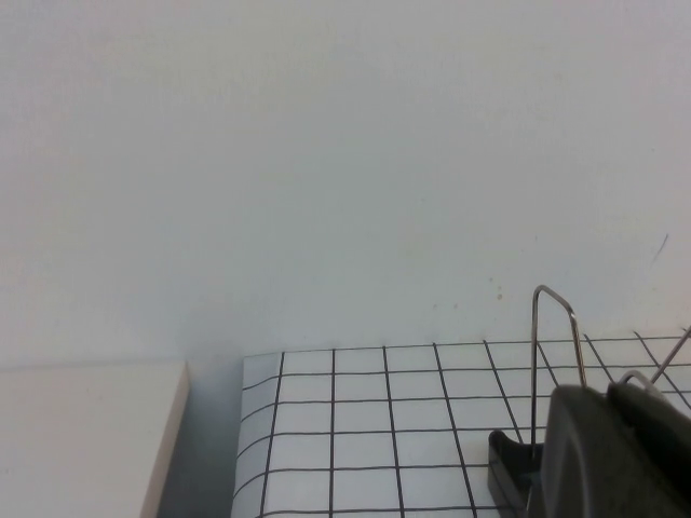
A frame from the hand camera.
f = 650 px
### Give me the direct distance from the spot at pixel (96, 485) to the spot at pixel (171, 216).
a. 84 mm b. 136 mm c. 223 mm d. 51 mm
c

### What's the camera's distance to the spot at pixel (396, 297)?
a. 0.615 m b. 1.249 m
a

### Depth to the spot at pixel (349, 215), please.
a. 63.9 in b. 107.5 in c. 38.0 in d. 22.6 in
d

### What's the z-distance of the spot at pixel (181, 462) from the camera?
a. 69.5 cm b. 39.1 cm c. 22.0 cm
a

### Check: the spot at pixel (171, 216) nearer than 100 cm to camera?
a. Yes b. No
a

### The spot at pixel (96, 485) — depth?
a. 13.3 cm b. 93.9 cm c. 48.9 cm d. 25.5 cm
c

